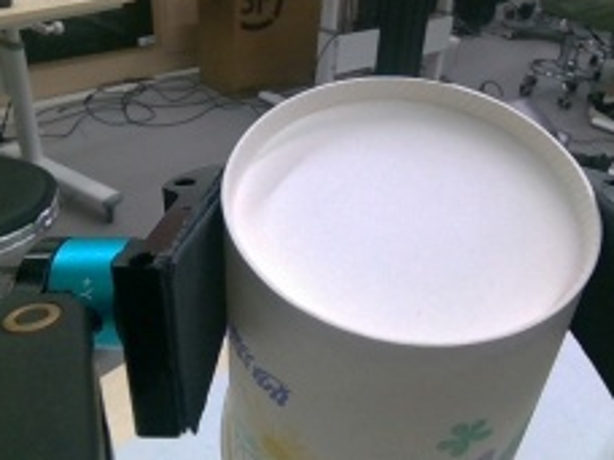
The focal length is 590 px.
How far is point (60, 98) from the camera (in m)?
2.40
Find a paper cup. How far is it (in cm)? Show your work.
Location: (410, 213)
Opposite edges: (228, 300), (570, 303)
Span in pixels = sqrt((570 - 228)^2 + (303 - 300)^2) = 342 px
Actual span: about 4.9 cm
Distance = focal length * actual span / span in pixels = 590 * 4.9 / 342 = 8.5 cm
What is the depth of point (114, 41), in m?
2.49
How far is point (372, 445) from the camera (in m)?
0.08
